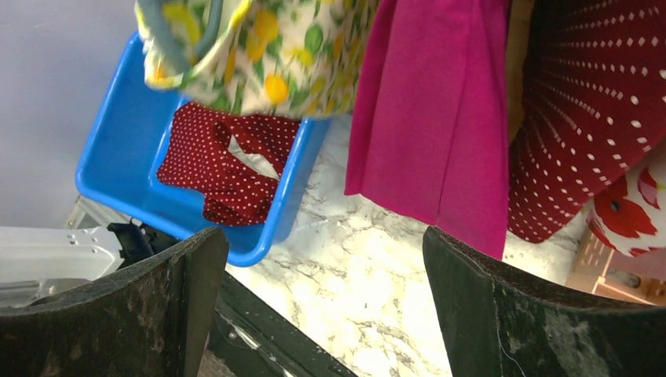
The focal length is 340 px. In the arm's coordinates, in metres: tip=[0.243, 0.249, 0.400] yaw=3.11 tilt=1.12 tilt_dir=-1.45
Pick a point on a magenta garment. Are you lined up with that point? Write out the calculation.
Magenta garment: pixel (429, 149)
Where the gripper would land if lowered vertically: (408, 259)
Error right in the picture ≈ 0.046 m
Error up in the picture ≈ 0.062 m
Picture right, in the arm's axes = (cos(yaw), sin(yaw)) = (cos(3.11), sin(3.11)) = (-1.000, 0.032)
Picture up, in the arm's axes = (-sin(yaw), cos(yaw)) = (-0.032, -1.000)
Move = error right · picture right + error up · picture up = 0.046 · (-1.000, 0.032) + 0.062 · (-0.032, -1.000) = (-0.048, -0.061) m
New position = tip + move = (0.243, 0.249) + (-0.048, -0.061) = (0.195, 0.188) m
Distance to move = √((-0.048)² + (-0.061)²) = 0.078 m
Lined up (within 0.02 m)? 0.078 ≥ 0.02, so no
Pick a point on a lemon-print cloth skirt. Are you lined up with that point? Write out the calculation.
Lemon-print cloth skirt: pixel (276, 66)
Where the gripper would land if lowered vertically: (408, 259)
Error right in the picture ≈ -0.041 m
Error up in the picture ≈ 0.109 m
Picture right, in the arm's axes = (cos(yaw), sin(yaw)) = (cos(3.11), sin(3.11)) = (-1.000, 0.032)
Picture up, in the arm's axes = (-sin(yaw), cos(yaw)) = (-0.032, -1.000)
Move = error right · picture right + error up · picture up = -0.041 · (-1.000, 0.032) + 0.109 · (-0.032, -1.000) = (0.038, -0.110) m
New position = tip + move = (0.243, 0.249) + (0.038, -0.110) = (0.281, 0.139) m
Distance to move = √(0.038² + (-0.110)²) = 0.116 m
Lined up (within 0.02 m)? 0.116 ≥ 0.02, so no
